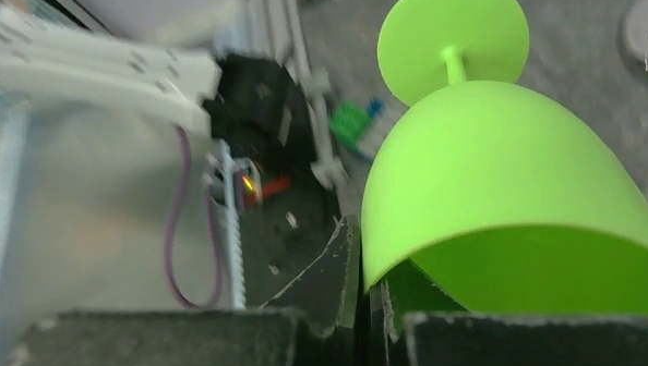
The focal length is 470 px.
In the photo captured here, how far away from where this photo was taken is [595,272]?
12.5 cm

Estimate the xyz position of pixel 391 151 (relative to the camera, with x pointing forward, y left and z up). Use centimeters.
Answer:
(12.6, -1.8, 0.8)

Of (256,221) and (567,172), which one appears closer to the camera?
(567,172)

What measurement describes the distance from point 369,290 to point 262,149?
0.372m

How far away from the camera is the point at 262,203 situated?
0.530 m

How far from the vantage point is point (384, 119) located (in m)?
0.483

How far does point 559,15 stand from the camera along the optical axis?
1.629 feet

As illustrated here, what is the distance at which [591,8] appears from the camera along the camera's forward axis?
485 mm

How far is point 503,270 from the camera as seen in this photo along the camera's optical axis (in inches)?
5.56

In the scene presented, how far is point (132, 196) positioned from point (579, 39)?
566 millimetres

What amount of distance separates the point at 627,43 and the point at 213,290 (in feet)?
1.630

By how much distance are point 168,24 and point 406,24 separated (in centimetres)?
63.5

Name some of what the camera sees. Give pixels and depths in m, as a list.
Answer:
- green bowl [500,181]: 0.094 m

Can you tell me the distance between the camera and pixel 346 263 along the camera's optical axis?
102mm

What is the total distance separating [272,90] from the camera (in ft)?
1.439

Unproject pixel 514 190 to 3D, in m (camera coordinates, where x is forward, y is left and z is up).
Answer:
(0.091, -0.038, -0.001)

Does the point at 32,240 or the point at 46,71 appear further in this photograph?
the point at 32,240

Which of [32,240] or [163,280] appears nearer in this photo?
[163,280]
